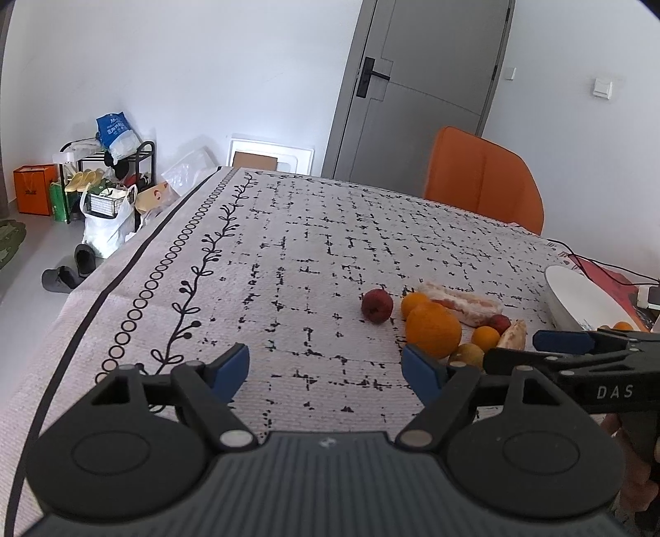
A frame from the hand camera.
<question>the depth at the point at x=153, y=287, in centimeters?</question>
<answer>Close to 20 cm.</answer>
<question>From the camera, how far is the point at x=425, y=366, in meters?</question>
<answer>Somewhere near 0.11 m.</answer>
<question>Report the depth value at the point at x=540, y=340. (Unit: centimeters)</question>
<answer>About 20 cm.</answer>
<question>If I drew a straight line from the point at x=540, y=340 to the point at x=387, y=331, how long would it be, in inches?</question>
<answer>It comes to 5 in.</answer>
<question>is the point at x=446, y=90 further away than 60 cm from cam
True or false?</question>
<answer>true</answer>
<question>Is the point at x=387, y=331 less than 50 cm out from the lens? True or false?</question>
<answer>true</answer>
